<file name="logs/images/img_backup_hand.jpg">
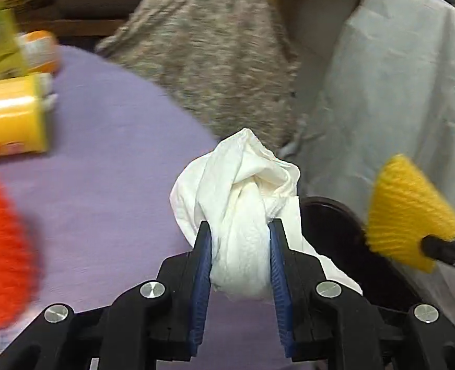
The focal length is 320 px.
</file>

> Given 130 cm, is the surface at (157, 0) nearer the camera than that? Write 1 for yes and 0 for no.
1
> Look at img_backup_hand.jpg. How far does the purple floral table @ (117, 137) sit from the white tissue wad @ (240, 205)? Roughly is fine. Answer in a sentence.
I get 20 cm.
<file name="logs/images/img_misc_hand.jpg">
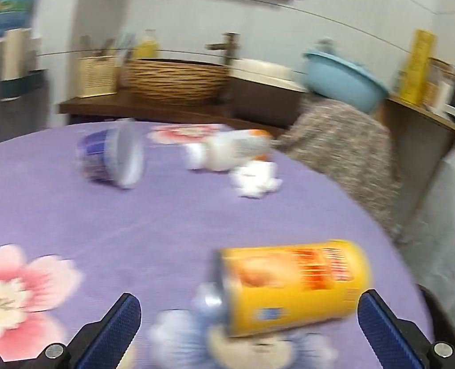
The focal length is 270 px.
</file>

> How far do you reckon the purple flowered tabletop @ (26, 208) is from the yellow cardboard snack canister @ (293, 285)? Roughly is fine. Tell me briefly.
roughly 31 cm
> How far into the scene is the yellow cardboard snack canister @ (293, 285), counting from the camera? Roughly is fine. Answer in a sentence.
I'd estimate 16 cm.
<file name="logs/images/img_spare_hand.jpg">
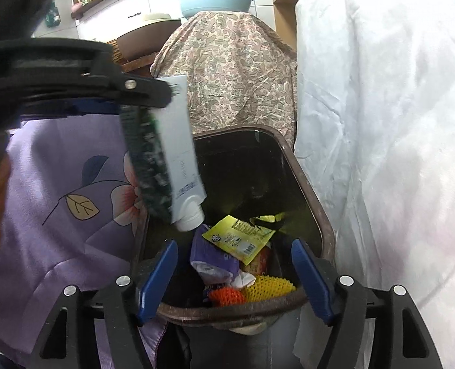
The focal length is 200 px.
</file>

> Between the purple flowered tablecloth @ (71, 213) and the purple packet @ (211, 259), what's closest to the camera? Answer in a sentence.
I'd say the purple flowered tablecloth.
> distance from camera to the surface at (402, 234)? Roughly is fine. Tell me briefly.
Roughly 9 cm from the viewpoint.
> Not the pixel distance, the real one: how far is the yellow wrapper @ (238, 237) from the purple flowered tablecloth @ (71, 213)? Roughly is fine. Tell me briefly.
Best guess: 31 cm.
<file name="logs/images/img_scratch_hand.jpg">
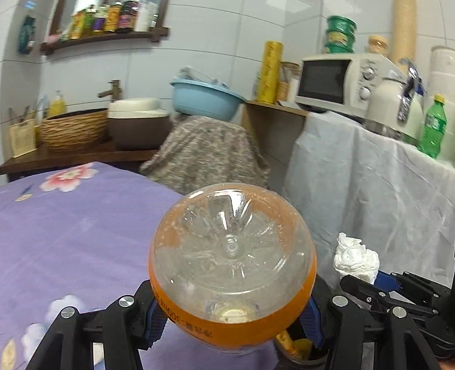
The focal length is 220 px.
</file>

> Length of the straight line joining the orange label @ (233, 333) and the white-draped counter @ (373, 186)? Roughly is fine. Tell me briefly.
Roughly 51 cm in a straight line.
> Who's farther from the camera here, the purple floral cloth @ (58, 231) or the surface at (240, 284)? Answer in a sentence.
The purple floral cloth @ (58, 231) is the farther one.
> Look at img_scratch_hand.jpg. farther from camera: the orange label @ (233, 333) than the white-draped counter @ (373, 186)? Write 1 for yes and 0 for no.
0
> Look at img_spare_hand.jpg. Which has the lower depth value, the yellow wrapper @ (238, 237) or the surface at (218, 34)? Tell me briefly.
Going with the yellow wrapper @ (238, 237).
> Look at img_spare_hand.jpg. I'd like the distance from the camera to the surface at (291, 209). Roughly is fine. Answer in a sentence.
The camera is 28 cm from the surface at (291, 209).
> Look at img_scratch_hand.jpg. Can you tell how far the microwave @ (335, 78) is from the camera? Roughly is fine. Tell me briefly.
Somewhere near 66 cm.
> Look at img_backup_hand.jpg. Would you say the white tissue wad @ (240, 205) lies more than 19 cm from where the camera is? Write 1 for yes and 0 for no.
0
